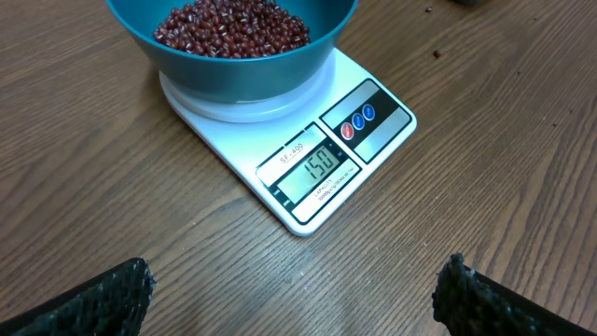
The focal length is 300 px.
| forward TCP travel left to the white scale located at (305, 141) (mm) | 155 |
| Vertical gripper aim correction toward the teal-blue bowl located at (247, 79) (wrist cam) | up |
| fingertip distance (the display located at (318, 164)) (mm) | 146 |
| fingers to the teal-blue bowl located at (247, 79) forward along the gripper's axis (mm) | 118 |
| fingertip-to-teal-blue bowl located at (247, 79) lateral offset (mm) | left 31 |
| lateral correction for the white scale located at (305, 141) (mm) | right 5 |
